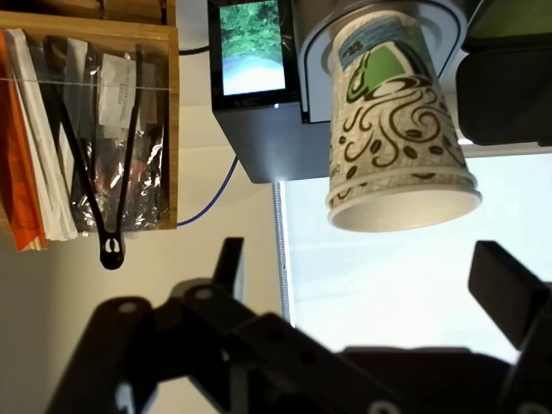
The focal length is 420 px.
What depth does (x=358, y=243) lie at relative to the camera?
1.040 meters

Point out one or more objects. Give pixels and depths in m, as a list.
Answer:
- cup (395, 115): 0.232 m

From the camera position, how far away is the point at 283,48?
38.7cm

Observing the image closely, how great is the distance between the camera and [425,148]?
0.731 feet

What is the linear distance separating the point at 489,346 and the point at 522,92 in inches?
27.97

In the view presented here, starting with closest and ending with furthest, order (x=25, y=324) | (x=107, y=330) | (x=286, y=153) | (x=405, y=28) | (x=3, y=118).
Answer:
(x=107, y=330) → (x=405, y=28) → (x=3, y=118) → (x=286, y=153) → (x=25, y=324)

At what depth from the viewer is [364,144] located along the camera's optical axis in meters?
0.233

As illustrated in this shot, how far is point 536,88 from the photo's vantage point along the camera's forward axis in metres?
0.506

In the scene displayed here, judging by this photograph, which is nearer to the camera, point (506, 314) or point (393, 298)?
point (506, 314)

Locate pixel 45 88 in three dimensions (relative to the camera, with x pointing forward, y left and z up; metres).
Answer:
(0.360, 0.196, 0.101)

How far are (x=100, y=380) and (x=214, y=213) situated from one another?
3.034 ft

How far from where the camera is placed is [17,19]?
324 mm

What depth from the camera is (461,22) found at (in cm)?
28.2

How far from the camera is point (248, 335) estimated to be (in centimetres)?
9.0

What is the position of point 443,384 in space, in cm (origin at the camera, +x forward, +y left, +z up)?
(8.5, -3.4, -3.6)

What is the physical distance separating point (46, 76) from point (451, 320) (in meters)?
0.971

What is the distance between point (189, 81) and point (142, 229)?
568mm

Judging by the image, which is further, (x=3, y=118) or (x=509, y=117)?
(x=509, y=117)
